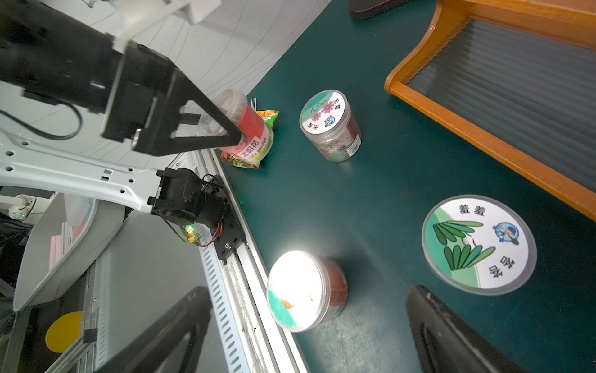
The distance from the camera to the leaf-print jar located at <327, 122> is 13 in.
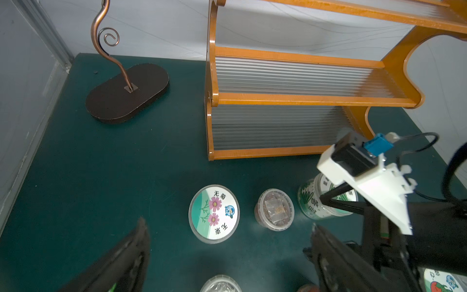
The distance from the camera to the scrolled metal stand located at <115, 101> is 16 in.
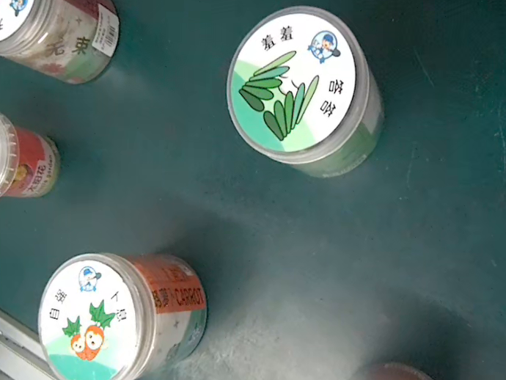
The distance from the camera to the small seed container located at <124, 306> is 12 in.
